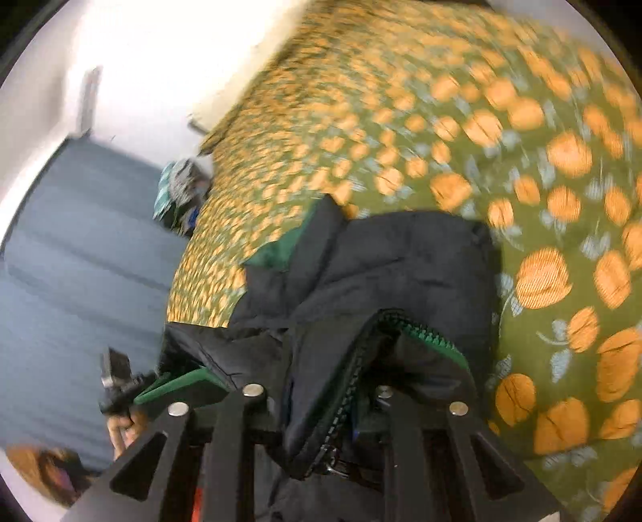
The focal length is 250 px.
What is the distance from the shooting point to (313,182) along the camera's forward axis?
435 millimetres

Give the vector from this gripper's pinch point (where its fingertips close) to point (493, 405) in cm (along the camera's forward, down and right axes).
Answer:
(0.3, 6.0, 13.3)

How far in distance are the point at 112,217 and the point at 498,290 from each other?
236.5 centimetres

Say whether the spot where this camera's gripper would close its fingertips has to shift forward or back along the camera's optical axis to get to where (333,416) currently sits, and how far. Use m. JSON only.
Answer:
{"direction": "back", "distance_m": 0.056}

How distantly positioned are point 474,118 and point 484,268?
19.1cm

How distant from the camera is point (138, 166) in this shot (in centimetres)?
181.3

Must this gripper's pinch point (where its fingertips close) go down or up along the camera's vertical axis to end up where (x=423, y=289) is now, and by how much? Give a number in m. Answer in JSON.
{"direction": "up", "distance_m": 0.027}

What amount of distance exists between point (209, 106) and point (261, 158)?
1029 millimetres

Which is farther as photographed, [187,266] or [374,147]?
[187,266]

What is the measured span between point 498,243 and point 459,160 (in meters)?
0.11

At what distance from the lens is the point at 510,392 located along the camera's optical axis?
12.6cm

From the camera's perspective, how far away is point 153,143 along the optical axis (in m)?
1.67

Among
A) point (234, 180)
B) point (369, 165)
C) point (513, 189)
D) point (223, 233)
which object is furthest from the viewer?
point (234, 180)

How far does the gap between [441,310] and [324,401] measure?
0.13m

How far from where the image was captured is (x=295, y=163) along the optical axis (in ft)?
1.71

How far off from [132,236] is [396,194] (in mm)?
2152

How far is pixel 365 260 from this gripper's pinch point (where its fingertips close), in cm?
13.3

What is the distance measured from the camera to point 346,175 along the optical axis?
367 millimetres

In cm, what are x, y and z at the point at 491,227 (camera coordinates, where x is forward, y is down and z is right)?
(17.9, -4.5, 15.8)

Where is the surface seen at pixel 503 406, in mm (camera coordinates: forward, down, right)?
(125, 96, 140)

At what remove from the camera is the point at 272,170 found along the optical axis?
633mm

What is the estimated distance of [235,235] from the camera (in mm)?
644

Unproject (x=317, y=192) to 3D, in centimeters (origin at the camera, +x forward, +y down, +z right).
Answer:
(41.4, -14.7, 0.3)

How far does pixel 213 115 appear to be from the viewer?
1332 millimetres

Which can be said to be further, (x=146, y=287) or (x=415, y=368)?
(x=146, y=287)

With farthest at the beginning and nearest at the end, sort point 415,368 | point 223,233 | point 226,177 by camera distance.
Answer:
point 226,177 → point 223,233 → point 415,368

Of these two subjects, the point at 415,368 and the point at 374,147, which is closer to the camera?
the point at 415,368
